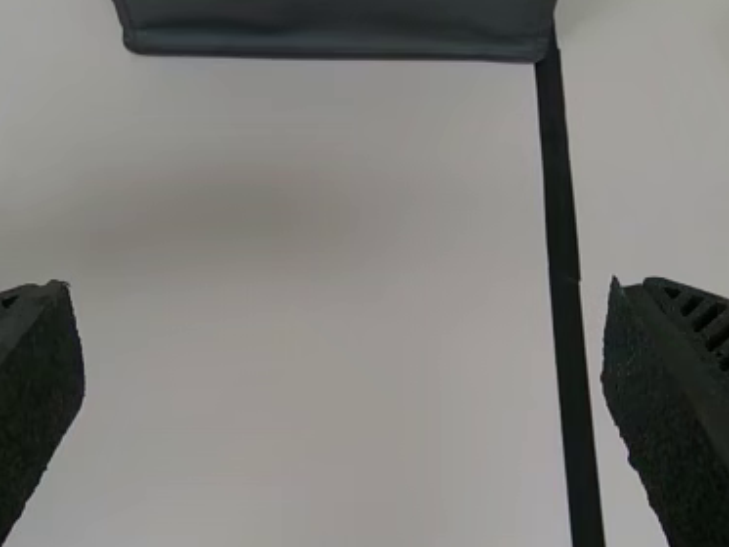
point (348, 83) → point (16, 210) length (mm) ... 231
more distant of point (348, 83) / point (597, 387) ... point (348, 83)
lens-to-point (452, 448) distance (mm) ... 427
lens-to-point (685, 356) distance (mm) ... 91
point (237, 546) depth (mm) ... 410
